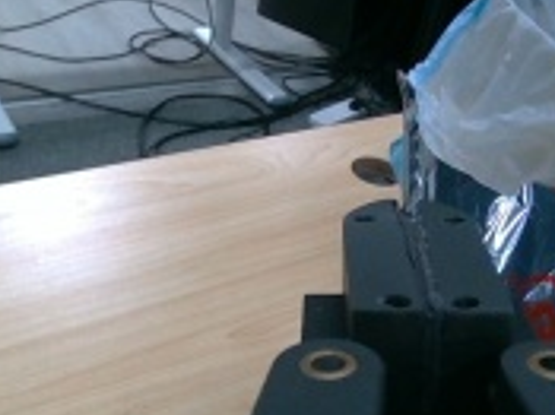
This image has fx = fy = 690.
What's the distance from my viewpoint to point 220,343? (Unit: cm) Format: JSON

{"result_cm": 44.1}

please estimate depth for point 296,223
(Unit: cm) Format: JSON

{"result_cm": 55.8}

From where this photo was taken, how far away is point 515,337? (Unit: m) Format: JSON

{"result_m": 0.083}

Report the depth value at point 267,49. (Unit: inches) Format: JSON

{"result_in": 94.4}

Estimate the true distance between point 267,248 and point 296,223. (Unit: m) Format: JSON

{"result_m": 0.044}

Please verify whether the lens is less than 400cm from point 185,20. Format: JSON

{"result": true}

